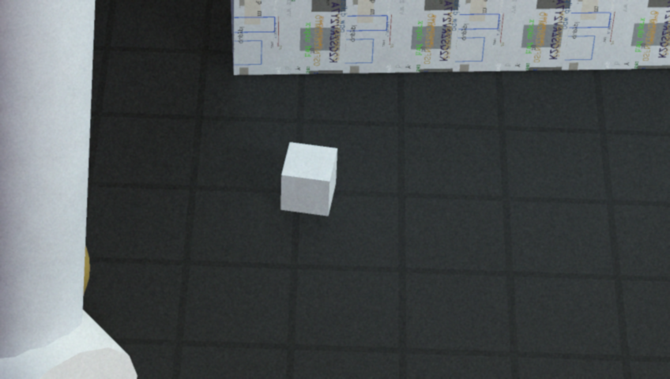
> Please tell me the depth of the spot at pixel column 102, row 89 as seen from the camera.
The spot at pixel column 102, row 89 appears at a camera distance of 1184 millimetres.
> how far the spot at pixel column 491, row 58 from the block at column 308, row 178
The direct distance between the spot at pixel column 491, row 58 and the block at column 308, row 178 works out to 147 millimetres.
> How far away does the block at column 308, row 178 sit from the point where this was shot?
The picture puts the block at column 308, row 178 at a depth of 1106 millimetres.
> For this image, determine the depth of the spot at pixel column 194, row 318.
The camera is separated from the spot at pixel column 194, row 318 by 1070 millimetres.
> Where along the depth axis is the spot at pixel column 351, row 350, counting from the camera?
Looking through the camera, the spot at pixel column 351, row 350 is about 1058 millimetres away.
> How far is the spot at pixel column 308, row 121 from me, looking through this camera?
The picture puts the spot at pixel column 308, row 121 at a depth of 1172 millimetres.
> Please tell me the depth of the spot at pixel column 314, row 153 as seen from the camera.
In camera coordinates, the spot at pixel column 314, row 153 has a depth of 1119 millimetres.
